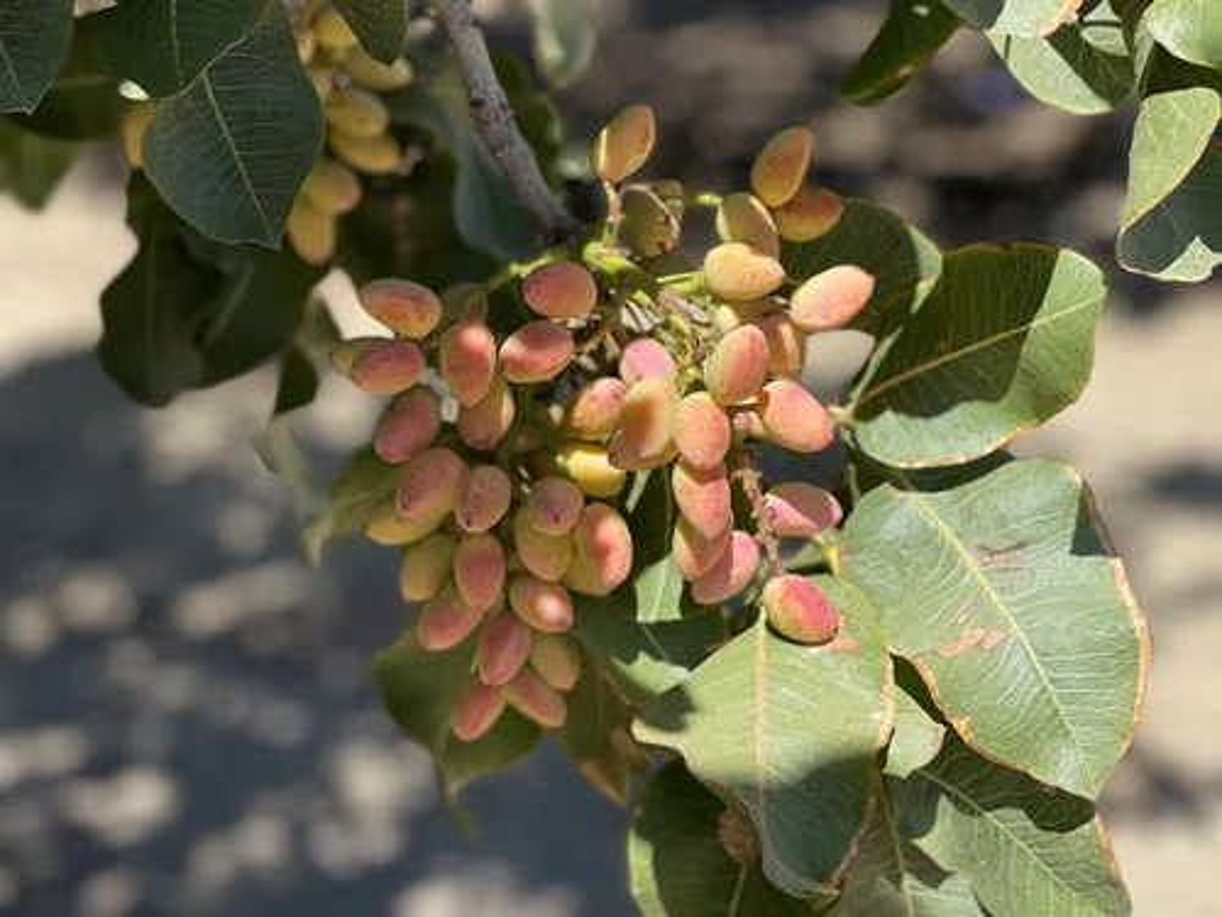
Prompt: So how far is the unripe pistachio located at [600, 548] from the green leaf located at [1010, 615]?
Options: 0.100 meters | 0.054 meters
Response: 0.100 meters

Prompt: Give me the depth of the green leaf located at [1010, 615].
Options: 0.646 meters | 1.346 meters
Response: 0.646 meters

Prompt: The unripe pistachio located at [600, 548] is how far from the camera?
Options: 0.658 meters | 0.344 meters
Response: 0.658 meters

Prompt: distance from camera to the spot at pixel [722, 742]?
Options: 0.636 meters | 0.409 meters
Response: 0.636 meters

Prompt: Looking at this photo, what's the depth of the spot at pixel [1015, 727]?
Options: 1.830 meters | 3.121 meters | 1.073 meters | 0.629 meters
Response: 0.629 meters

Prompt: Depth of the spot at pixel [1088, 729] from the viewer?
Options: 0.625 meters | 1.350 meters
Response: 0.625 meters

